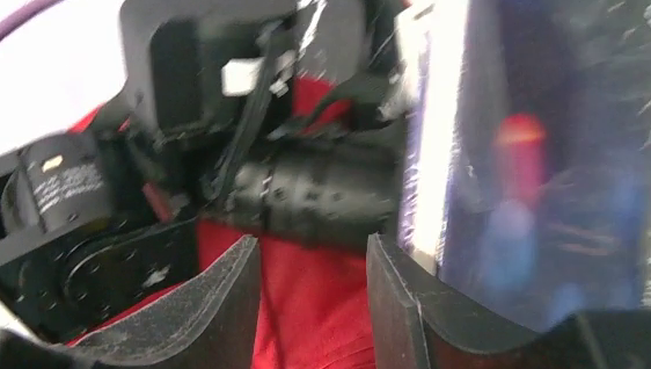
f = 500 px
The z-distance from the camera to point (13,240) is 17.7 cm.
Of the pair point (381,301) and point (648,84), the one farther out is point (648,84).
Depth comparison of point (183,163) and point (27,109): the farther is point (27,109).
